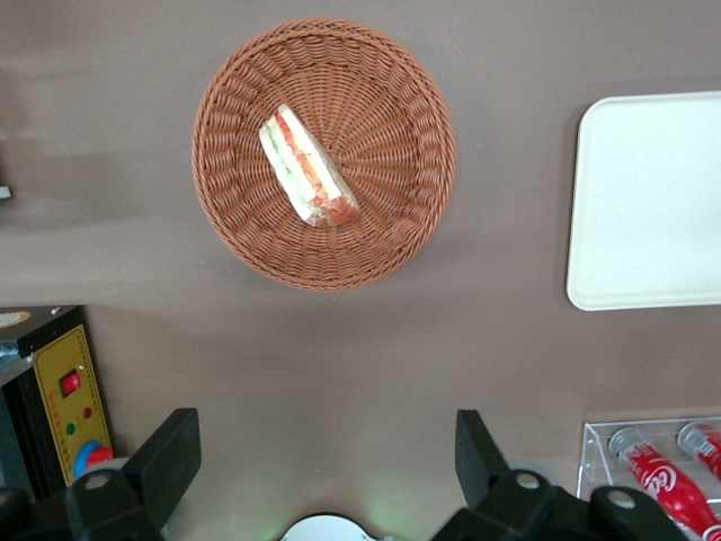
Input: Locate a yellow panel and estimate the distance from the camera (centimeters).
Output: <55, 396>, 52 centimeters
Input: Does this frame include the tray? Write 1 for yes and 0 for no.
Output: 1
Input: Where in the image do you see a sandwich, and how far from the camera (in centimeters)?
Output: <306, 169>, 44 centimeters
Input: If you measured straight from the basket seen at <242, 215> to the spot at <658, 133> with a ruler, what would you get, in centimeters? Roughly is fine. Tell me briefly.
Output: Close to 51 centimeters.
